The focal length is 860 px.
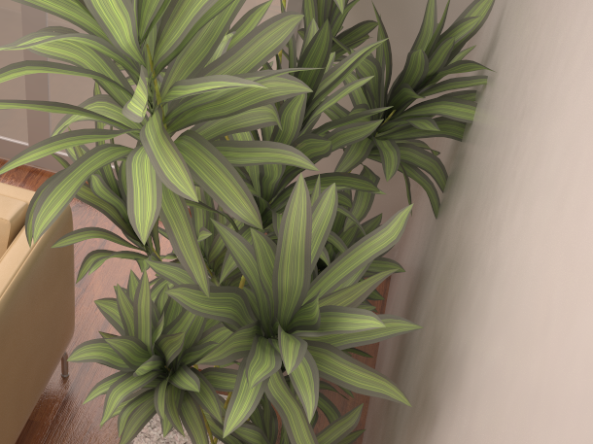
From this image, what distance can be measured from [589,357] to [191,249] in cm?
82

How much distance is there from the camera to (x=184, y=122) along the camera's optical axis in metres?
1.60

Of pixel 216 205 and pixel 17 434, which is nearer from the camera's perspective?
pixel 17 434

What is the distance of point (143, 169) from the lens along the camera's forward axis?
4.90ft

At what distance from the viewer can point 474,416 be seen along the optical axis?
1.35 meters

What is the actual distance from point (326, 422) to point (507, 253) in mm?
1770

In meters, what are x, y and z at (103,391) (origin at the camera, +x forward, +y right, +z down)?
(1.90, -0.43, 0.38)

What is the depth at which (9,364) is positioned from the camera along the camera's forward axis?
92.2 inches

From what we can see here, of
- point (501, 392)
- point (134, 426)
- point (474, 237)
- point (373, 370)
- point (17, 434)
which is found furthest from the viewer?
point (17, 434)

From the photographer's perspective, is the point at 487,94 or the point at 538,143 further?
the point at 487,94

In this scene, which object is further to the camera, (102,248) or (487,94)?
(102,248)

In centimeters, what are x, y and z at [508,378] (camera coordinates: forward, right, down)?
(120, 30, 22)

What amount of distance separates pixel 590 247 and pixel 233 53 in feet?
2.67

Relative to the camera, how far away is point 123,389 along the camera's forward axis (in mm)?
1854

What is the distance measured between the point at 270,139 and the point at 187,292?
0.62 metres

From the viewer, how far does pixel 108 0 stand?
1271mm

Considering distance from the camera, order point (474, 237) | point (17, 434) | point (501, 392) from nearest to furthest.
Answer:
point (501, 392) → point (474, 237) → point (17, 434)

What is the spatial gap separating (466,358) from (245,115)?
642 millimetres

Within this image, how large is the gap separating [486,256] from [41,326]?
147 cm

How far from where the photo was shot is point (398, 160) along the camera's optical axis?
2312mm

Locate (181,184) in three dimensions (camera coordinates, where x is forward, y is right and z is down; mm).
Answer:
(1349, -181, -59)

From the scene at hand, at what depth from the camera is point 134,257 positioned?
6.22 feet

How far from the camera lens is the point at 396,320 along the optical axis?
1.77m
